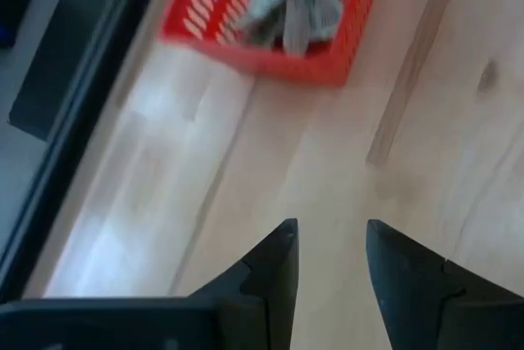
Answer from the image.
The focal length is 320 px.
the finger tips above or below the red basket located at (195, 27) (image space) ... Below.
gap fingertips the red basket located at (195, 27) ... 6 in.
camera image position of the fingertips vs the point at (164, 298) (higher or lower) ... Higher.
